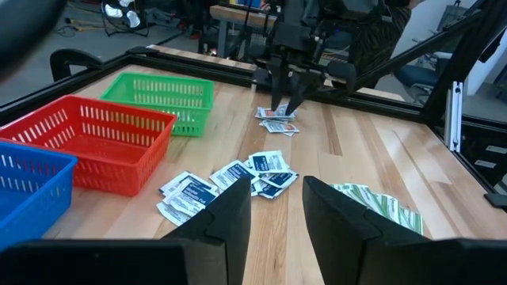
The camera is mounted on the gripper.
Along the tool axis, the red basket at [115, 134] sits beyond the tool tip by 24cm.
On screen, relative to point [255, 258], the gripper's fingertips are higher.
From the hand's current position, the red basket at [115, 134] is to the left.
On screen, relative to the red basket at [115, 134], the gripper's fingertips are lower.
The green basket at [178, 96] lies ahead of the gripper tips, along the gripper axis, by 37cm.
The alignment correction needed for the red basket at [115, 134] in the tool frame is 21cm left and 5cm down.
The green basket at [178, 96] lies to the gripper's left.
